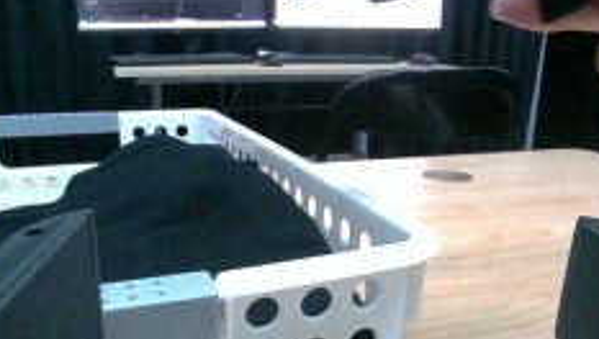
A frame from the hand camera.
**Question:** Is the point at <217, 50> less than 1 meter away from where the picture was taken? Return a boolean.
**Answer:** False

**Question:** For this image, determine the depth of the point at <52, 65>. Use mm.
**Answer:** The range from the camera to the point at <52, 65> is 2010 millimeters.

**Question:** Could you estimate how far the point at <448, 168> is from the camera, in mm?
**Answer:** The point at <448, 168> has a depth from the camera of 609 millimeters.

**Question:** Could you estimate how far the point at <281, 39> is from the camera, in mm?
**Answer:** The z-distance from the camera to the point at <281, 39> is 2140 millimeters.

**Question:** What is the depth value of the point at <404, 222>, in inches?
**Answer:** The point at <404, 222> has a depth from the camera of 6.7 inches.

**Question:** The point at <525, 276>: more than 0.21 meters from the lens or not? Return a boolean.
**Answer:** True

